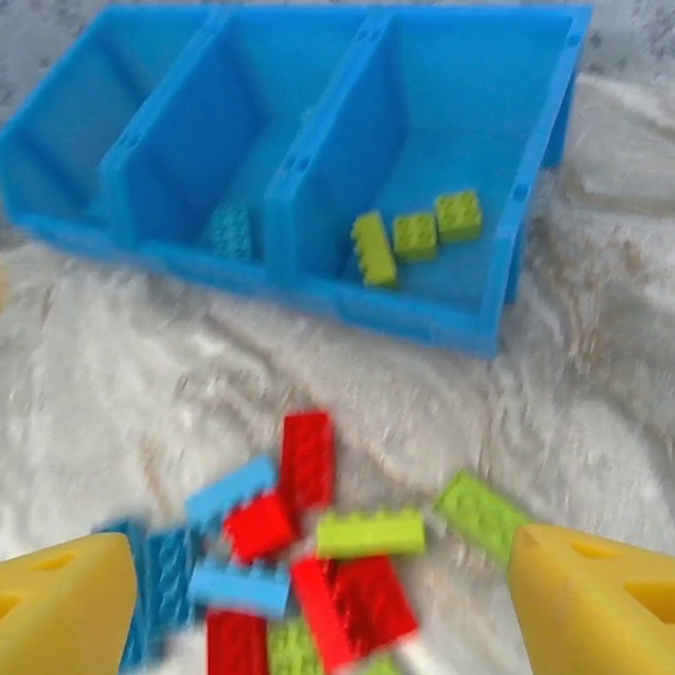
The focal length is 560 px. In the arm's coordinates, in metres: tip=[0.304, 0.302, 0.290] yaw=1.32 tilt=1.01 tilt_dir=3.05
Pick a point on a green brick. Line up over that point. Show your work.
Green brick: at (485, 520)
Going straight down, the gripper lands at: (439, 643)
Error right in the image ≈ 0.037 m
Error up in the image ≈ 0.065 m
Image right, in the arm's axes = (cos(yaw), sin(yaw)) = (cos(1.32), sin(1.32)) = (0.248, 0.969)
Image up, in the arm's axes = (-sin(yaw), cos(yaw)) = (-0.969, 0.248)
Move = error right × image right + error up × image up = 0.037 × (0.248, 0.969) + 0.065 × (-0.969, 0.248) = (-0.054, 0.052) m
Goal = tip + move = (0.304, 0.302) + (-0.054, 0.052) = (0.250, 0.354) m
Distance to move = √((-0.054)² + 0.052²) = 0.075 m
Already lined up (within 0.02 m)? 0.075 ≥ 0.02, so no
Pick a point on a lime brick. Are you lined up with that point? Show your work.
Lime brick: at (460, 213)
Going straight down, the gripper lands at: (439, 643)
Error right in the image ≈ 0.056 m
Error up in the image ≈ 0.293 m
Image right, in the arm's axes = (cos(yaw), sin(yaw)) = (cos(1.32), sin(1.32)) = (0.248, 0.969)
Image up, in the arm's axes = (-sin(yaw), cos(yaw)) = (-0.969, 0.248)
Move = error right × image right + error up × image up = 0.056 × (0.248, 0.969) + 0.293 × (-0.969, 0.248) = (-0.270, 0.127) m
Goal = tip + move = (0.304, 0.302) + (-0.270, 0.127) = (0.034, 0.429) m
Distance to move = √((-0.270)² + 0.127²) = 0.298 m
Lined up (within 0.02 m)? 0.298 ≥ 0.02, so no
